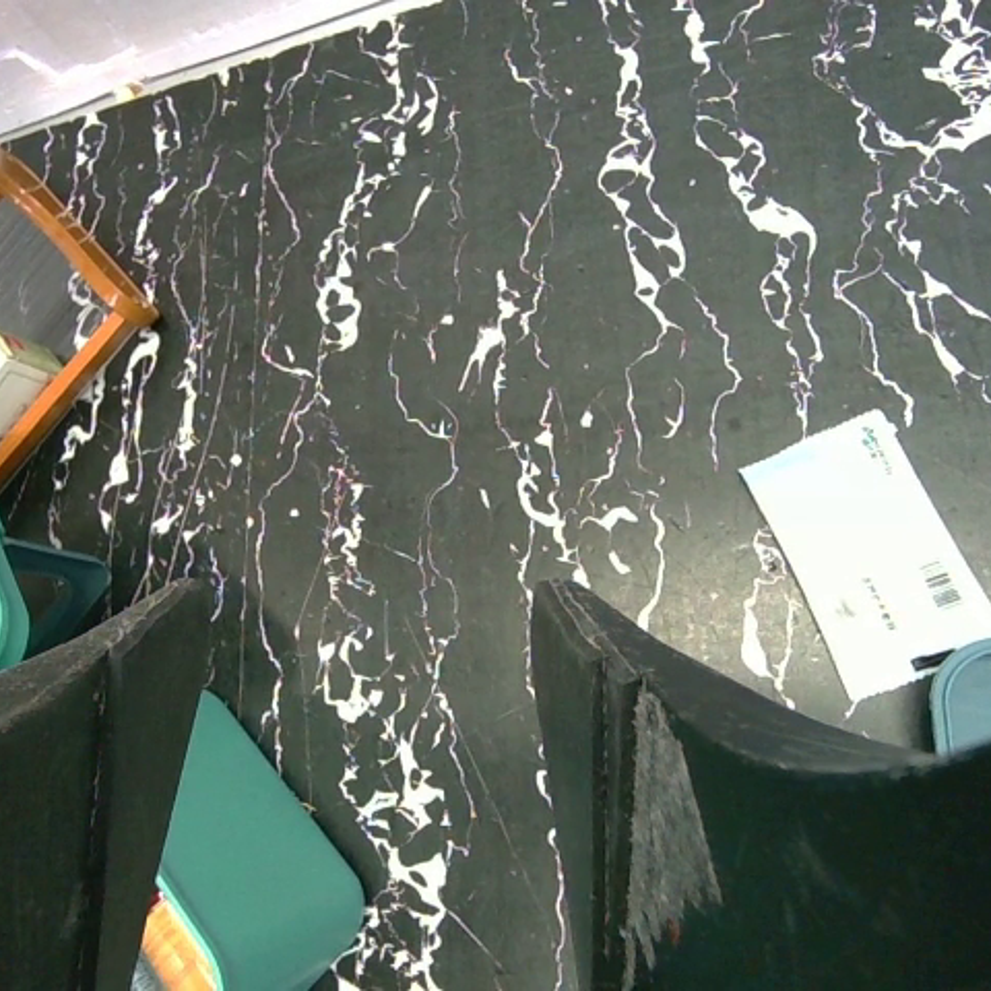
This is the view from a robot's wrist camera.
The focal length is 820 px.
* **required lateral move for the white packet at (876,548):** Right.
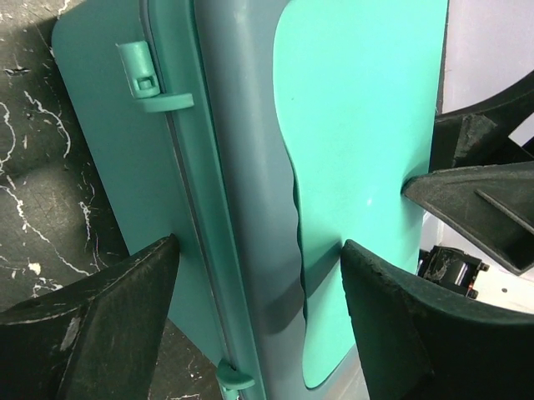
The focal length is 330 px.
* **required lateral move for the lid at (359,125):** Right.
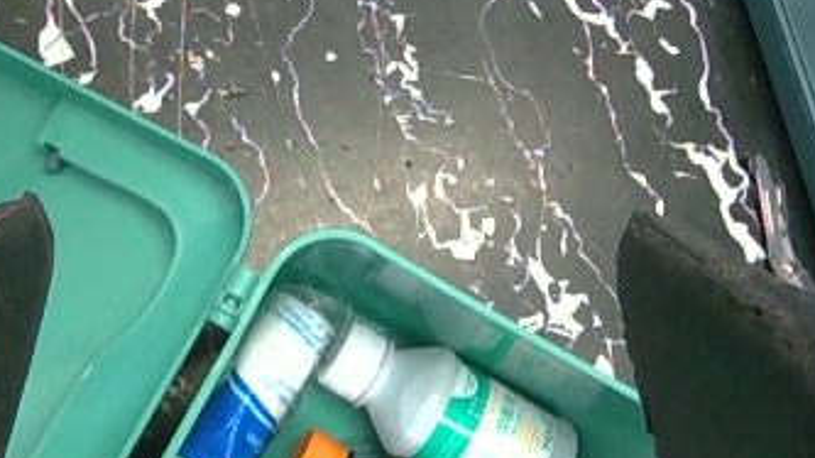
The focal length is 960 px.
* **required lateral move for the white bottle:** Right.
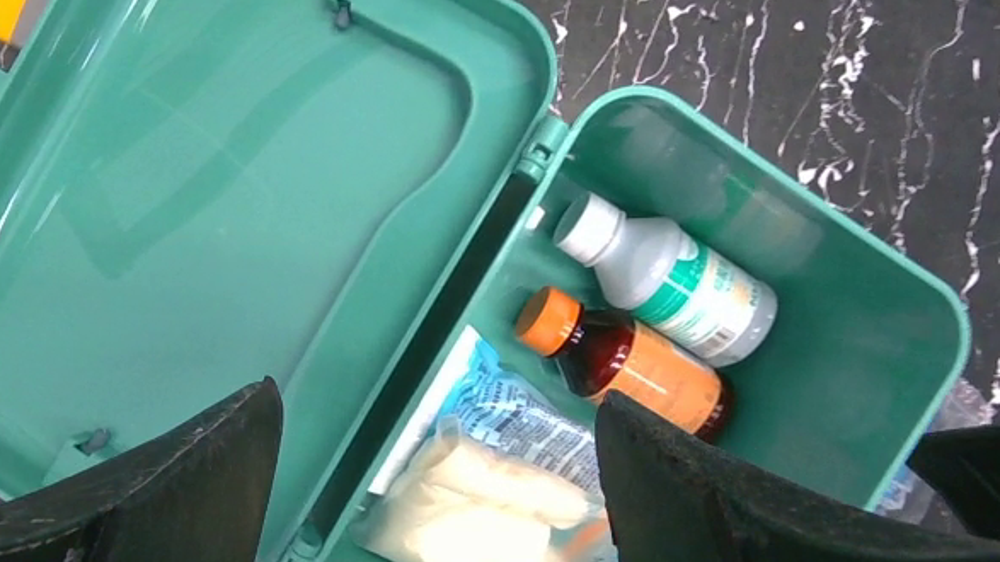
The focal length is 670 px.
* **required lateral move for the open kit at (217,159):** Left.
